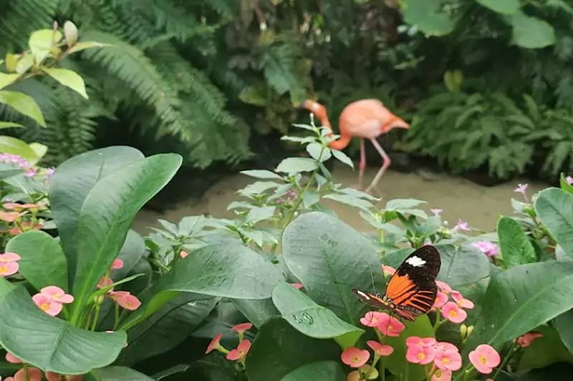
the butterfly near <409, 286> → the pink flower cluster near <119, 295> length	20.7 cm
the pink flower cluster near <119, 295> depth	65.9 cm
the butterfly near <409, 286> z distance from camera	64.6 cm
